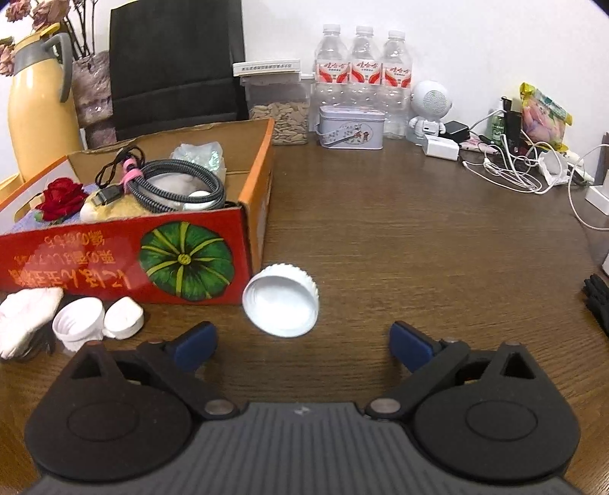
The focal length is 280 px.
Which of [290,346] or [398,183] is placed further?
[398,183]

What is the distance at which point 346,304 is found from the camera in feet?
0.594

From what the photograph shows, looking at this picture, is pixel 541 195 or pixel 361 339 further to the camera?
pixel 541 195

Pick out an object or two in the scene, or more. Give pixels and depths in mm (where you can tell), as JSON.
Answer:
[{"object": "small white flip cap", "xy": [82, 322], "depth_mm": 137}, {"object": "large white lid", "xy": [280, 310], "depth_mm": 152}, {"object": "red cardboard box", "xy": [113, 262], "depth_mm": 150}, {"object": "tin", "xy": [350, 127], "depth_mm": 422}, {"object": "white crumpled cloth", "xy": [27, 312]}]

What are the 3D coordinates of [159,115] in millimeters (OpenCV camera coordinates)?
(-261, -252, 423)

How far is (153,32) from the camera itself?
0.329 meters

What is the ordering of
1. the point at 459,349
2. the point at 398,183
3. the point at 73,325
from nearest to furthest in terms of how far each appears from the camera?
the point at 459,349 → the point at 73,325 → the point at 398,183

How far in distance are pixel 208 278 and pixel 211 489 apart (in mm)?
137

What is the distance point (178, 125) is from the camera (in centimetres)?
43.6

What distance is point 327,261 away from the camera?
0.216m

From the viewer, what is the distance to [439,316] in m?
0.169

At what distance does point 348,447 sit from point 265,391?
100 millimetres

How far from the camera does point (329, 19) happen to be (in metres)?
0.411

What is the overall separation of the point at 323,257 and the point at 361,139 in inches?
11.87

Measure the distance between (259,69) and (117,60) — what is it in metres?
0.297

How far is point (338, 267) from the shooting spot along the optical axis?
0.210 metres

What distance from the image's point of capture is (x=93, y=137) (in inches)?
16.89

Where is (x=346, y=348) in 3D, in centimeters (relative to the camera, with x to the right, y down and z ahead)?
(2.4, 5.3, 15.4)
